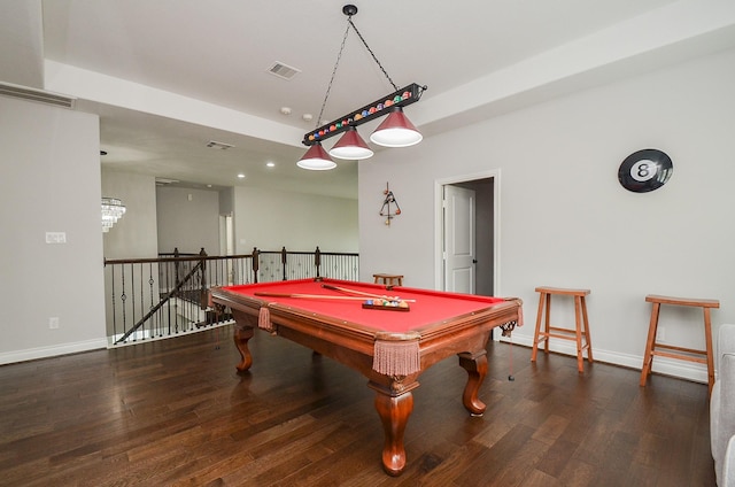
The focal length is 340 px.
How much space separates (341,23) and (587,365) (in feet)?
12.6

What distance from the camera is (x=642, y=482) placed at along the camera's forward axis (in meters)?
1.70

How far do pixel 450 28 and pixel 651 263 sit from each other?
9.09ft

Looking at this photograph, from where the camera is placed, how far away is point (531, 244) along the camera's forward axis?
3857 mm

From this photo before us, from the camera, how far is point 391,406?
5.77 ft

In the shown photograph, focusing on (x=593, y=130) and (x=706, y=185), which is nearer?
(x=706, y=185)

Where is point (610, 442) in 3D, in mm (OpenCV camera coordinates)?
(1464, 1201, 2033)

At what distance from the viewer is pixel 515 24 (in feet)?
9.27

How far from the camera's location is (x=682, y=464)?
183cm

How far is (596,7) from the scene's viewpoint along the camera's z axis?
2619mm

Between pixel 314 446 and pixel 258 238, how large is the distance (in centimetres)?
828

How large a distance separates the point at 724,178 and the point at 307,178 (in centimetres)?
715

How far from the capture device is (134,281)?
7395 millimetres

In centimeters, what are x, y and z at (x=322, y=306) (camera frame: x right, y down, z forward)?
(-33, 45, 244)

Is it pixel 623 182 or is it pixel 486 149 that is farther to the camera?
pixel 486 149

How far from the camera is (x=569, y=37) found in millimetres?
3002

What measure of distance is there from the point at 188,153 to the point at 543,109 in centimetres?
553

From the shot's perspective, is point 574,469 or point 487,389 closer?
point 574,469

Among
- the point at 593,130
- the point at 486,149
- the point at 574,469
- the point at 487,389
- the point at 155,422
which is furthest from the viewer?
the point at 486,149

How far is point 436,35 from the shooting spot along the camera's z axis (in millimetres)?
2963

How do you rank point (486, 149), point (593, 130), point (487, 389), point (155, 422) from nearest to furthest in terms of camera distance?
1. point (155, 422)
2. point (487, 389)
3. point (593, 130)
4. point (486, 149)

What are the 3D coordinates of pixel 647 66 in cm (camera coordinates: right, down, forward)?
(246, -156, 296)

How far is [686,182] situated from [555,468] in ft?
8.83
